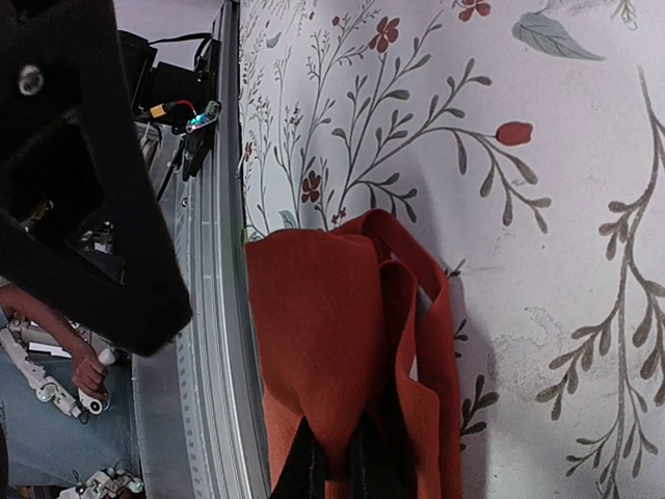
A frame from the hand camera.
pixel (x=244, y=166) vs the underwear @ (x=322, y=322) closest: The underwear @ (x=322, y=322).
